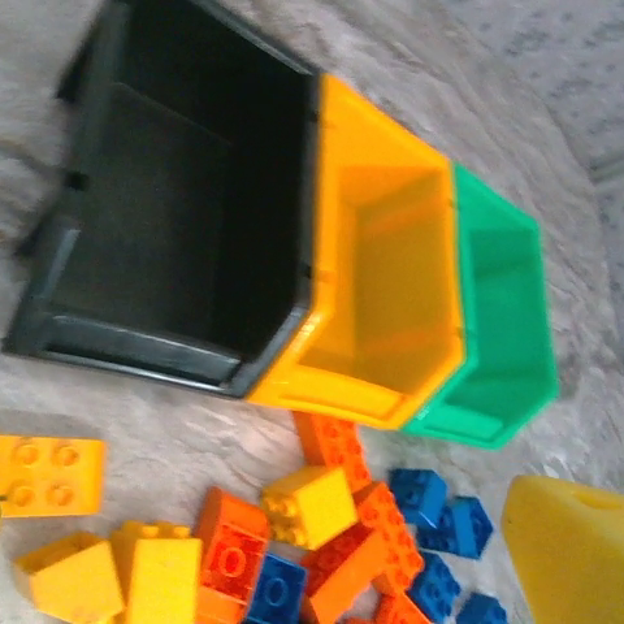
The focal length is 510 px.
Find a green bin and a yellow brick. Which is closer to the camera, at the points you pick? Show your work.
Green bin: pixel (506, 377), depth ≈ 39.1 cm
Yellow brick: pixel (310, 507), depth ≈ 27.3 cm
Comparison: 27.3 < 39.1
Closer: yellow brick
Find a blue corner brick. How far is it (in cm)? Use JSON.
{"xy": [278, 594], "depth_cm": 26.2}
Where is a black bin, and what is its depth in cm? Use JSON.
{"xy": [168, 250], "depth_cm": 28.8}
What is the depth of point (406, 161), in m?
0.333
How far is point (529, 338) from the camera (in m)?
0.384
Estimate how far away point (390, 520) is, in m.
0.320
